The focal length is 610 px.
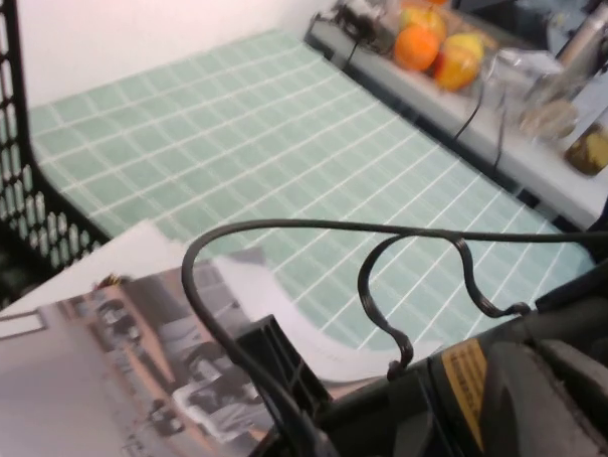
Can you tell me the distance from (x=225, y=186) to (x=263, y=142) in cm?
10.9

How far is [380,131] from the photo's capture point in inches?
34.88

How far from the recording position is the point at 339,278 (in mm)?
642

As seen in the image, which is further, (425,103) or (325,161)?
(425,103)

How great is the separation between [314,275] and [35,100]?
32.9 cm

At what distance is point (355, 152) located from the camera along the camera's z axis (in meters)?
0.819

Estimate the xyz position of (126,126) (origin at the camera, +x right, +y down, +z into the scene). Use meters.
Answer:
(-0.190, -0.109, 0.656)

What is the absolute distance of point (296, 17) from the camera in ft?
3.187

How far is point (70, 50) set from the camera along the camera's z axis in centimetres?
61.4

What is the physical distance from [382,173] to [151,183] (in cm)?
32.6

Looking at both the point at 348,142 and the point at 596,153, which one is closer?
the point at 348,142

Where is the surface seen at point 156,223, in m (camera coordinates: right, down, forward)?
(-0.141, -0.004, 0.584)

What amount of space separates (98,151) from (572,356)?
576 millimetres

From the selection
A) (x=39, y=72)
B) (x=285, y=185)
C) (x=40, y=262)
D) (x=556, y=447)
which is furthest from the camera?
(x=285, y=185)

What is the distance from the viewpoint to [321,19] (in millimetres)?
1048

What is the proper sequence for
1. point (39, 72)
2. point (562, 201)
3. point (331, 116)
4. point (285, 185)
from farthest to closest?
point (562, 201) > point (331, 116) > point (285, 185) > point (39, 72)

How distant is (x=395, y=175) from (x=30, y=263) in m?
0.485

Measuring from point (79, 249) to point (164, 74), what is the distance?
346mm

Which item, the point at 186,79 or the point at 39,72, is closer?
the point at 39,72

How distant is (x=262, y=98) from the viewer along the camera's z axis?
0.809 meters

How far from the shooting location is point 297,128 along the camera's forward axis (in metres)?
0.798

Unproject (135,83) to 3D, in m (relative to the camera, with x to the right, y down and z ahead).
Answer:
(-0.196, -0.169, 0.712)

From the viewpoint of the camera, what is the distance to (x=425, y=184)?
2.762 ft
